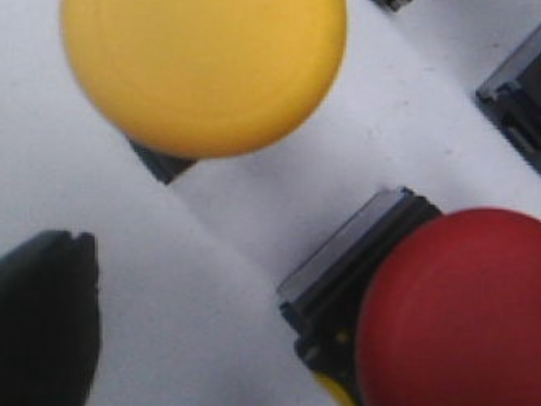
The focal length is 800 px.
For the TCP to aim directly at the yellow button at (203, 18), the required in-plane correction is 2.2 cm to the left and 4.4 cm up.
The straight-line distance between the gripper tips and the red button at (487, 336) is 1.7 cm.
